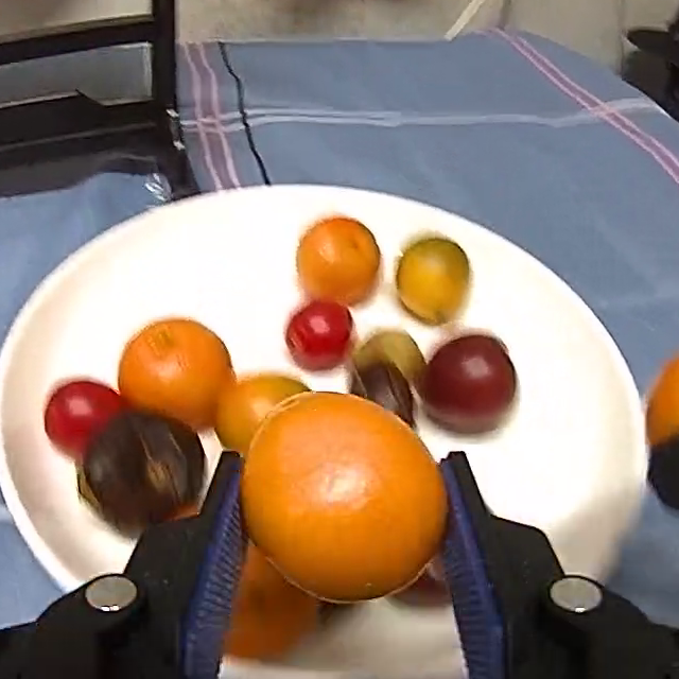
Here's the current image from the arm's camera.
### What's the range from the camera to the big orange at 346,497?
9.7 centimetres

### teleop here, will the big orange at 346,497 fit between the pads at 7 centimetres open? (yes/no)
Yes

